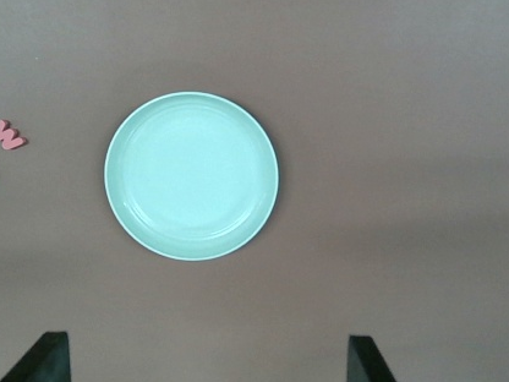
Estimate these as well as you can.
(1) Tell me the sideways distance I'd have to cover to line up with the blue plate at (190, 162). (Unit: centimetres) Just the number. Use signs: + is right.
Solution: -4.9
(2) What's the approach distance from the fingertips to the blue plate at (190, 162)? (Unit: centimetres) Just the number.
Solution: 40.1
